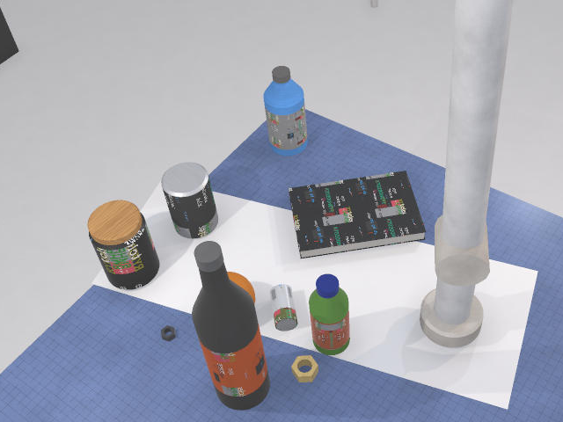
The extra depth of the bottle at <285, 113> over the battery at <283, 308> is 0.18 m.
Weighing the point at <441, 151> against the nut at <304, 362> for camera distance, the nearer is the nut at <304, 362>.
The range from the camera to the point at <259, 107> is 2.57 m.
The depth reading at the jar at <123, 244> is 1.08 m.
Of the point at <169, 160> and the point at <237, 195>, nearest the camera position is the point at <237, 195>.
